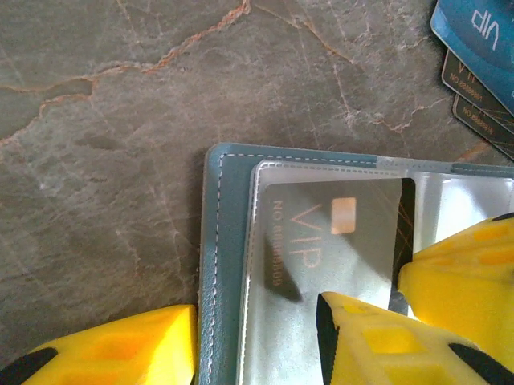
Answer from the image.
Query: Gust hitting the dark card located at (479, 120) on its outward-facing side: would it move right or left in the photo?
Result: left
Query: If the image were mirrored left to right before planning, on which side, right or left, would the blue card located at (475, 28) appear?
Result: left
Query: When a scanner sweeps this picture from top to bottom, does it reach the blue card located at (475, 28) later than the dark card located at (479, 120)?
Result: no
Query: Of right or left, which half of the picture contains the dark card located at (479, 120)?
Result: right
